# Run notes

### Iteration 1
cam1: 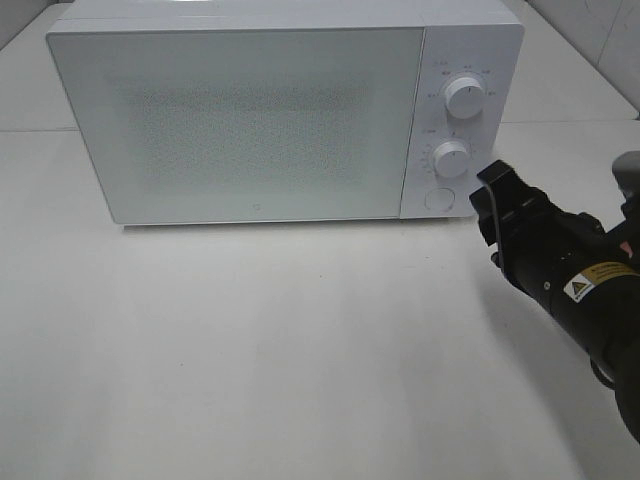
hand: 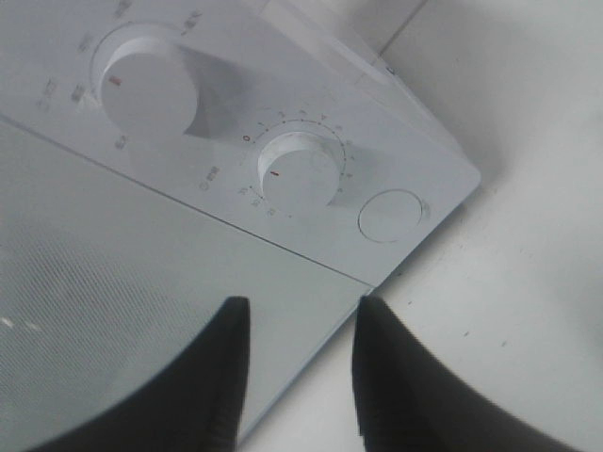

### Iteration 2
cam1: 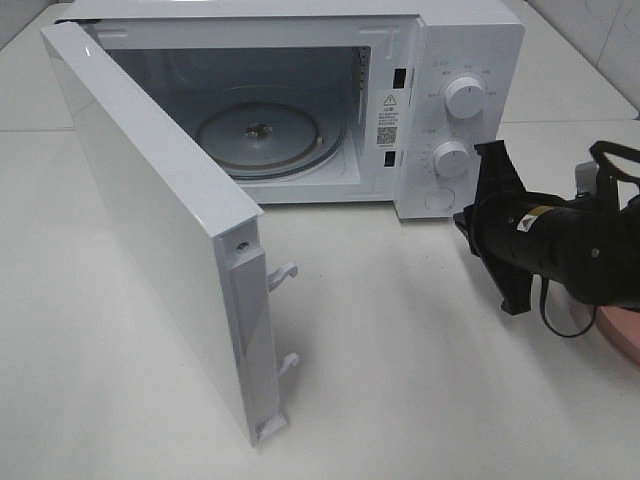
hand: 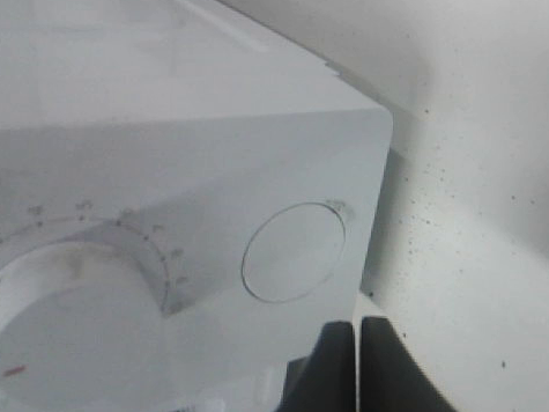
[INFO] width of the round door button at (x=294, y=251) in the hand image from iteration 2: 0.034 metres.
